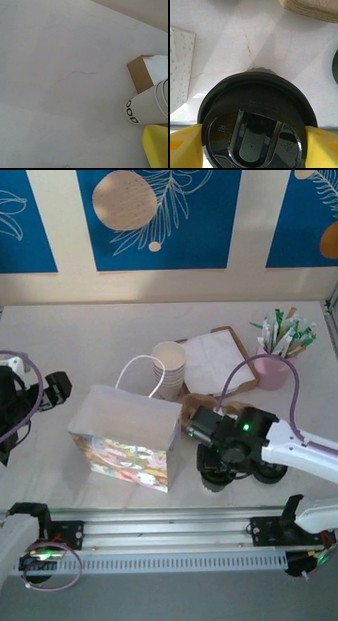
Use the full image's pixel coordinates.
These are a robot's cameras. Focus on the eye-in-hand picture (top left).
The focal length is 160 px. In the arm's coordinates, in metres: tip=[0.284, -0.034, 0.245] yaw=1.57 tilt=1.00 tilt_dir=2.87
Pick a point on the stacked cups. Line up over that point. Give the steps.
Stacked cups: pixel (164, 98)
Spot straight below the gripper: (12, 152)
Error right in the image ~ 0.247 m
Error up in the image ~ 0.086 m
Image right, in the arm's axes = (cos(yaw), sin(yaw)) = (cos(1.57), sin(1.57)) = (0.001, 1.000)
Image up, in the arm's axes = (-sin(yaw), cos(yaw)) = (-1.000, 0.001)
Move = error right * image right + error up * image up = 0.247 * (0.001, 1.000) + 0.086 * (-1.000, 0.001) = (-0.086, 0.247) m
Target = tip + move = (0.284, -0.034) + (-0.086, 0.247) = (0.198, 0.213) m
Length of the move = sqrt((-0.086)**2 + 0.247**2) = 0.262 m
Already lined up (within 0.02 m)? 0.262 >= 0.02, so no
